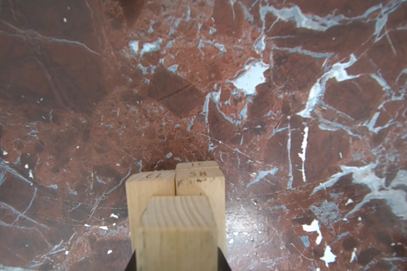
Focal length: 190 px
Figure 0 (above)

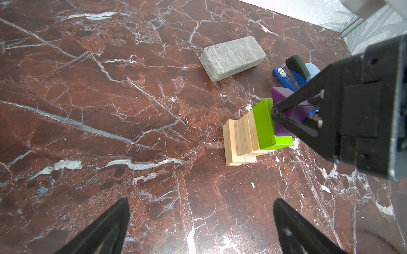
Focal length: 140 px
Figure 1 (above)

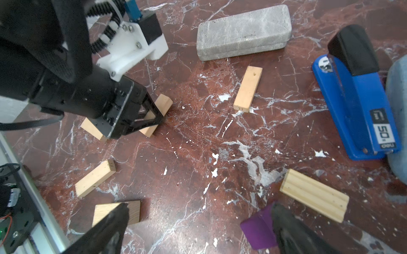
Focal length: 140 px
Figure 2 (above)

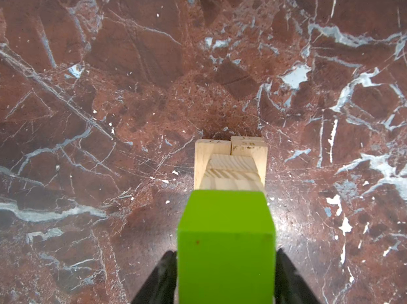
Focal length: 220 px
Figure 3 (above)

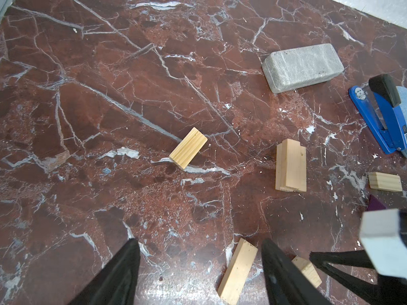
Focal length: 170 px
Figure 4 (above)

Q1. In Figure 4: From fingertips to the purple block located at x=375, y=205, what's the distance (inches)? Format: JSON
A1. {"answer_in": 15.4}

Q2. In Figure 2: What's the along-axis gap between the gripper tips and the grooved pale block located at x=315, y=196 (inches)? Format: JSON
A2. {"answer_in": 2.0}

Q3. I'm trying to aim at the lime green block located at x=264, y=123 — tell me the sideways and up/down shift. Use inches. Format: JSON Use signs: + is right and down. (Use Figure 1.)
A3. {"right_in": 3.4, "down_in": -0.2}

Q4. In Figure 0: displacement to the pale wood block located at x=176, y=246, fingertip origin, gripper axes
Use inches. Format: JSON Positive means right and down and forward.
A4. {"right_in": -0.1, "down_in": -1.2, "forward_in": -0.7}

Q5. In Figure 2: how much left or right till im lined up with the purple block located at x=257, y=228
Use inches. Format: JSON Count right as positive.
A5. {"right_in": 2.8}

